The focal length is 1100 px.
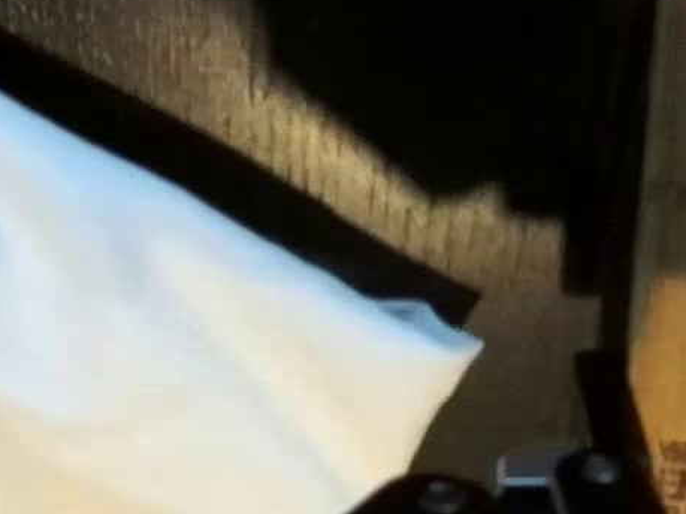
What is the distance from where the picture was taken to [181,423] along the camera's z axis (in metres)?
0.186

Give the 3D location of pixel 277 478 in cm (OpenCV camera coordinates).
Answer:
(-1.1, 3.8, 19.1)

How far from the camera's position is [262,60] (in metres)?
0.179

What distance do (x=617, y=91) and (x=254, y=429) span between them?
0.082 metres

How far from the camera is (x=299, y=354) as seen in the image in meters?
0.182

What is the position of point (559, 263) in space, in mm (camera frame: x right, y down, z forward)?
(39, 1, 192)

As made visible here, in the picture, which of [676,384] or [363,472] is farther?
[363,472]

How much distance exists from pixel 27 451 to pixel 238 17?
0.080 metres

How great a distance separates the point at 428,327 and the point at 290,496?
0.124 ft

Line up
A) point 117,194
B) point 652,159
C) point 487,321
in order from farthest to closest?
point 487,321, point 117,194, point 652,159

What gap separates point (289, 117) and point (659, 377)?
0.242 ft

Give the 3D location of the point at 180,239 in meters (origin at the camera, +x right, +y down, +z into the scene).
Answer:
(-0.025, -0.003, 0.178)

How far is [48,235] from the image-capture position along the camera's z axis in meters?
0.175

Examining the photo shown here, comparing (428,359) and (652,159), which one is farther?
(428,359)

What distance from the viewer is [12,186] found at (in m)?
0.174

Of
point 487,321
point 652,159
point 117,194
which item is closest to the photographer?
point 652,159

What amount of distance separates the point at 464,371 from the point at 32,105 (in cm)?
8.3

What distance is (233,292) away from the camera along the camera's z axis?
179mm

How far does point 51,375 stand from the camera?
0.181m

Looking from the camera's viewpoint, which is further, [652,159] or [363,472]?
[363,472]

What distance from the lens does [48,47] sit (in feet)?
0.595

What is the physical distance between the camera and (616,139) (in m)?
0.180

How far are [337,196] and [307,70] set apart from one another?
22 mm
